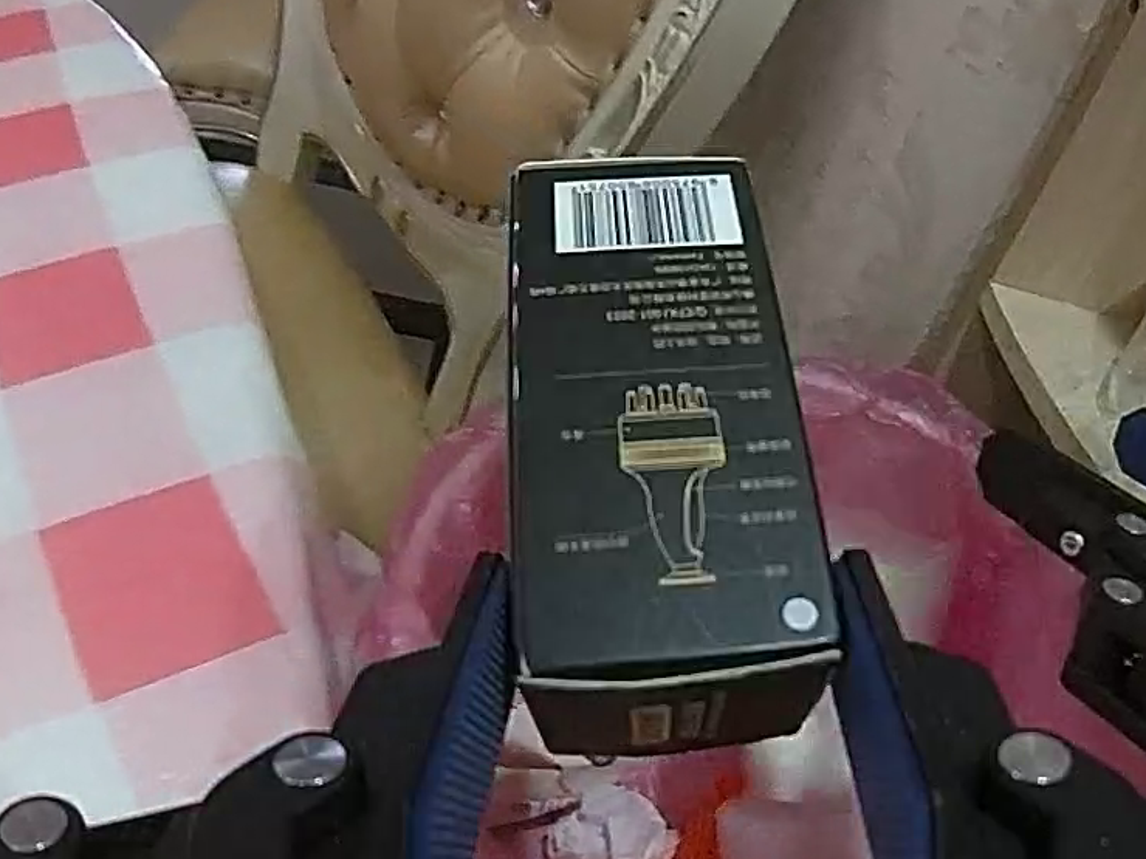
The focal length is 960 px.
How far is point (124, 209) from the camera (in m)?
0.32
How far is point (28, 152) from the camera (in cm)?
32.8
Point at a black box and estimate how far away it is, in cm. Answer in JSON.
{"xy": [674, 582], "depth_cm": 11.1}
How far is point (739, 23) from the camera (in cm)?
42.7
